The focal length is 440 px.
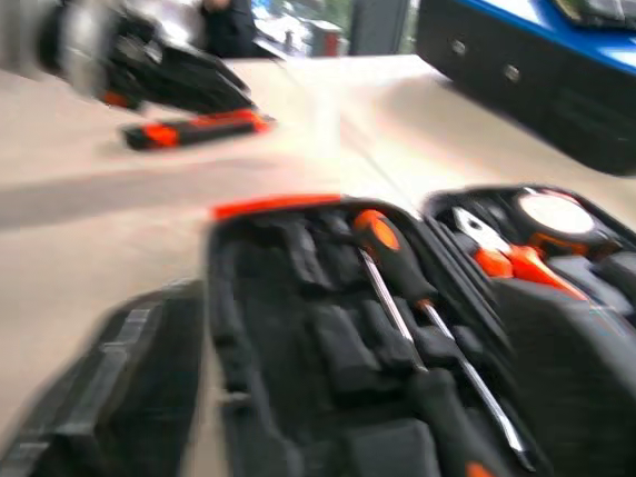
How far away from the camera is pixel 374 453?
17.2 centimetres

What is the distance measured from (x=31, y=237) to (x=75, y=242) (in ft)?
0.107

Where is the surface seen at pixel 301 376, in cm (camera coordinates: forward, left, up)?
(20.8, 0.8, -6.6)

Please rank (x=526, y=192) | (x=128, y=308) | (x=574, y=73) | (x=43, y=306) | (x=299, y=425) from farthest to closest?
(x=574, y=73), (x=526, y=192), (x=43, y=306), (x=299, y=425), (x=128, y=308)

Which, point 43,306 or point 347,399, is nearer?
point 347,399

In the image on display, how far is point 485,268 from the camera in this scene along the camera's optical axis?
257 millimetres

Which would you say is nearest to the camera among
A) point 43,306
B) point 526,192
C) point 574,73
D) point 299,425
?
point 299,425

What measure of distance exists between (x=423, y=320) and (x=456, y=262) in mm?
44

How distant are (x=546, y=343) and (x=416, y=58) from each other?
671 mm

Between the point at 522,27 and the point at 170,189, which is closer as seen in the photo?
the point at 170,189

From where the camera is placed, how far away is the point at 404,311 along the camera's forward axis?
232mm

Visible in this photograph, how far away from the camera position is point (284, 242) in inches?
10.70

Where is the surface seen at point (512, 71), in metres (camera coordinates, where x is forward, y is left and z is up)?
(0.457, -0.199, 0.171)

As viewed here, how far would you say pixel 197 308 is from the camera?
9.2 centimetres

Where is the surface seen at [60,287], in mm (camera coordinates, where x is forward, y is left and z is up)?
(255, 155, -30)

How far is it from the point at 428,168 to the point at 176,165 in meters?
0.223

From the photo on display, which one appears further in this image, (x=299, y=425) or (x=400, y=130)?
(x=400, y=130)

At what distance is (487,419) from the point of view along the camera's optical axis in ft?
0.619

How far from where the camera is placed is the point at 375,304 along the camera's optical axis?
0.235m

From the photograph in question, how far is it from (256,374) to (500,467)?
4.14 inches

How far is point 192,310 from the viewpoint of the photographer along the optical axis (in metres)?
0.088

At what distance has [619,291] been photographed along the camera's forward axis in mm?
243

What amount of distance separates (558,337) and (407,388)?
0.134 metres
